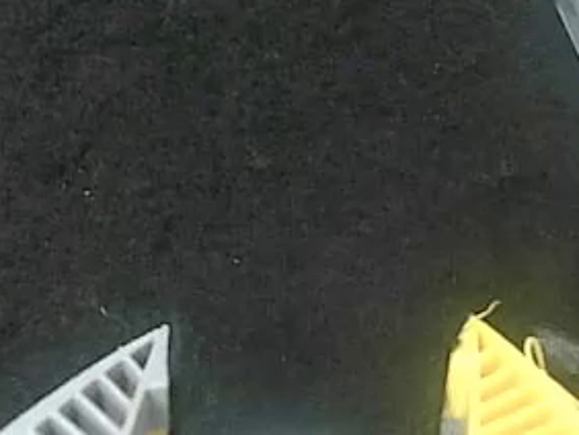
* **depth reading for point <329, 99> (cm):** 19.3
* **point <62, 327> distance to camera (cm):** 16.7
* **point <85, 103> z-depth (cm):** 18.5
